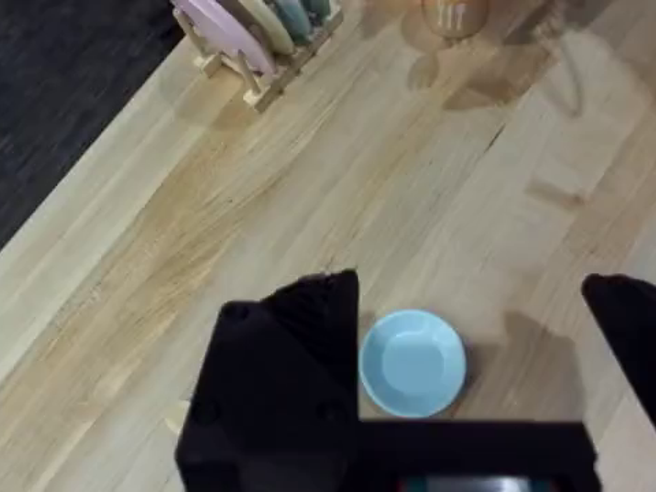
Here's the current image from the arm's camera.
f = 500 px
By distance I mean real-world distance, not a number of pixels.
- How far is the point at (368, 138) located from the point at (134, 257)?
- 0.229 meters
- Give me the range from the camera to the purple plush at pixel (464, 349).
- can't see any purple plush
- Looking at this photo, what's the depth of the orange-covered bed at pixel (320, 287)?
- no orange-covered bed in this image
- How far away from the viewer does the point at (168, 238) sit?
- 0.444 meters
